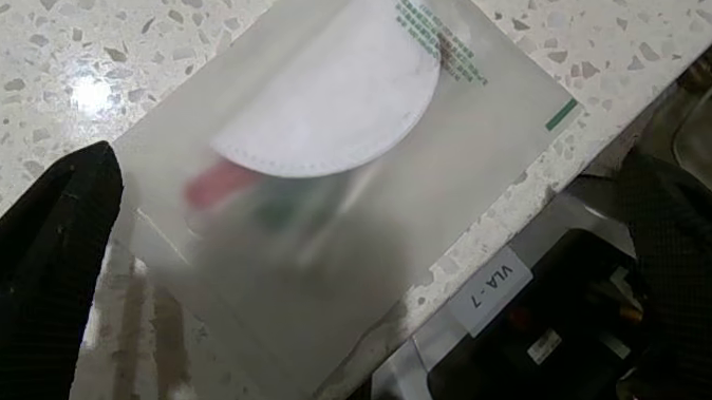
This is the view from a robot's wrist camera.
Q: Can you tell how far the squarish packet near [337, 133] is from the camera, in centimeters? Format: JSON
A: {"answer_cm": 15.9}
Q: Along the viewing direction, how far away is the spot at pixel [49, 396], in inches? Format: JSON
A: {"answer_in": 3.9}
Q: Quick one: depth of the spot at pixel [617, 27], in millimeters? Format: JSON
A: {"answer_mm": 175}
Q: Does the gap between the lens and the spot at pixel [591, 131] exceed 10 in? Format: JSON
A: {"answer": false}
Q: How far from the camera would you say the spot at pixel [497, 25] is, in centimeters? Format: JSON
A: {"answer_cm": 17.0}
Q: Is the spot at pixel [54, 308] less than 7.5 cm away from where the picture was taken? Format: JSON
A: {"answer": false}
